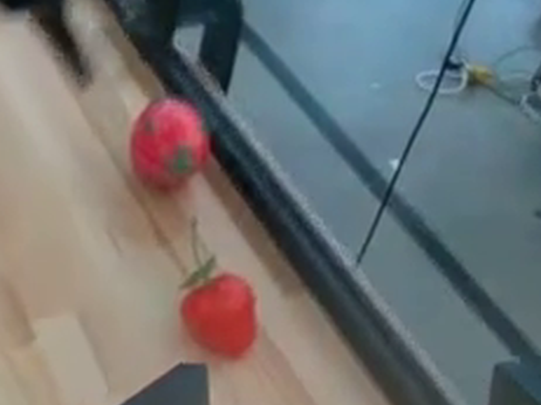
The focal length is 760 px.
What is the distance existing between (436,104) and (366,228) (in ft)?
2.438

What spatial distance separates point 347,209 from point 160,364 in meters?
1.566

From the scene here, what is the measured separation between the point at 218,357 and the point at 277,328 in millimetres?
41

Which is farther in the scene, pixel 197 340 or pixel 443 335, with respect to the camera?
pixel 443 335

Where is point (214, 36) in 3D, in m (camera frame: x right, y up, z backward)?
(-0.045, 0.133, -0.625)

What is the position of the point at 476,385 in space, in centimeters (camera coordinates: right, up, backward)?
(44.0, -39.0, -158.7)

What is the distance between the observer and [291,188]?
498mm

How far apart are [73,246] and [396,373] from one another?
0.192 m

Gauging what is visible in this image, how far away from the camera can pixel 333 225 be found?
1862 millimetres

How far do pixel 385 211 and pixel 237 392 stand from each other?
1.614 m

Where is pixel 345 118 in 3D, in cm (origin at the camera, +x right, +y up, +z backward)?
(22.0, 24.2, -223.6)

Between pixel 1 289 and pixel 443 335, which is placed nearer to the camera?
pixel 1 289

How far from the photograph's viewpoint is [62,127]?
50.4cm

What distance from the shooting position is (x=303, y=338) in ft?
1.371

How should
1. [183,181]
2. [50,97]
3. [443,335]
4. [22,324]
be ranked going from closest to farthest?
[22,324]
[183,181]
[50,97]
[443,335]

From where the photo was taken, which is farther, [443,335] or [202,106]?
[443,335]

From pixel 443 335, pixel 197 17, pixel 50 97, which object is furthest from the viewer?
pixel 443 335

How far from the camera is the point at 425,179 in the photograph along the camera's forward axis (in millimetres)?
2117

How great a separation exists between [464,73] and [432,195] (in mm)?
732

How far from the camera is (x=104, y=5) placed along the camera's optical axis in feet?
2.078

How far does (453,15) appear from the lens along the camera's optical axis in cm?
299.6

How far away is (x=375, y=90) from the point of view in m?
2.410

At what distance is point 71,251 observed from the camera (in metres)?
0.424
